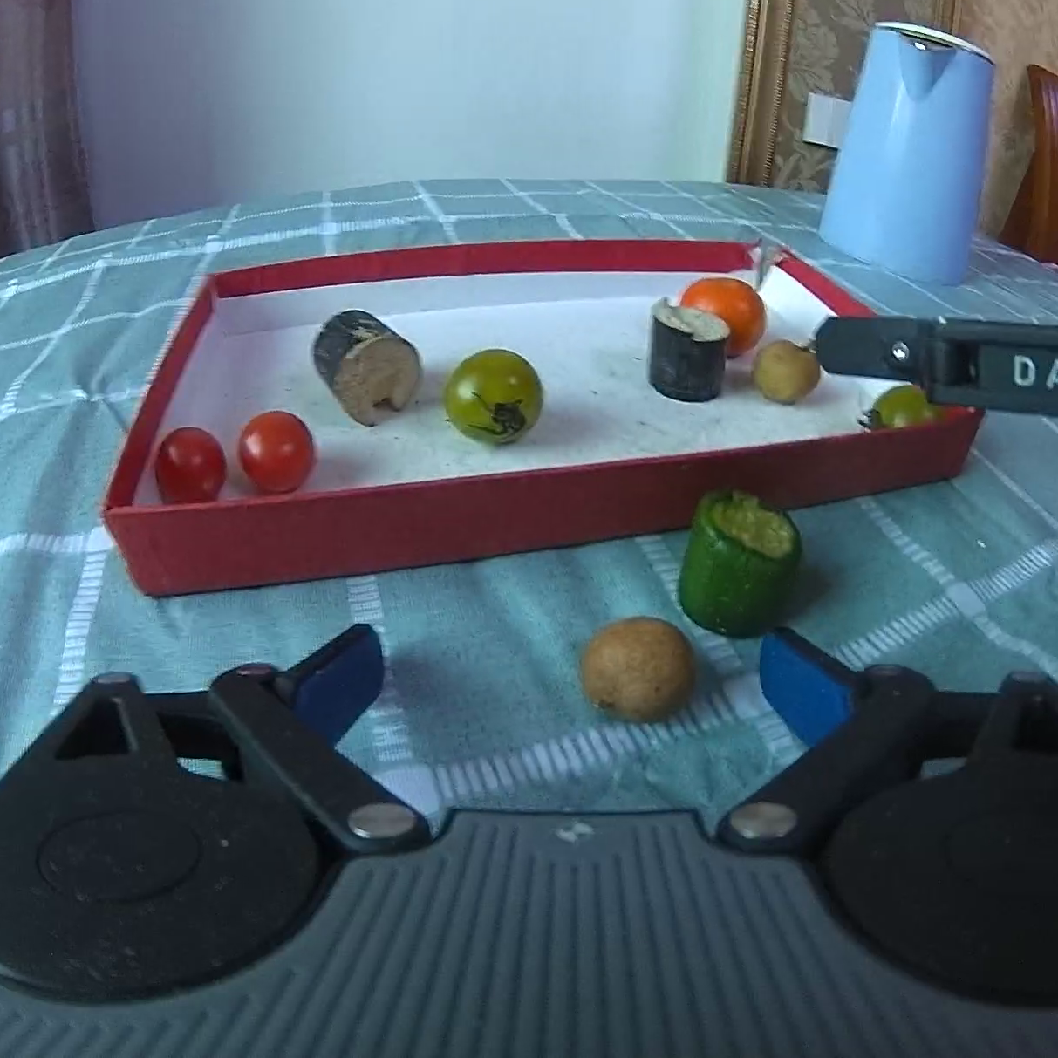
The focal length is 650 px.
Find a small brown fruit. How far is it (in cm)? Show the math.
Position in the image: (638, 668)
Edges: (579, 669), (697, 669)
Apparent size = 697 - 579 = 118 px
Physical size ≈ 2.7 cm
Distance = focal length * physical size / apparent size = 650 * 2.7 / 118 = 14.9 cm
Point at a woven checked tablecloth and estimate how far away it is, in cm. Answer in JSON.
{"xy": [505, 213], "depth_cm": 49.8}
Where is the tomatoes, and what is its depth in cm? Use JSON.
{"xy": [275, 451], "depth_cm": 18.9}
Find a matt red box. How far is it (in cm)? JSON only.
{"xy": [453, 535], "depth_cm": 17.5}
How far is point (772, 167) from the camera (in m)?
0.969
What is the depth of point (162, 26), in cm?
76.9
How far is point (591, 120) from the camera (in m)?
1.008
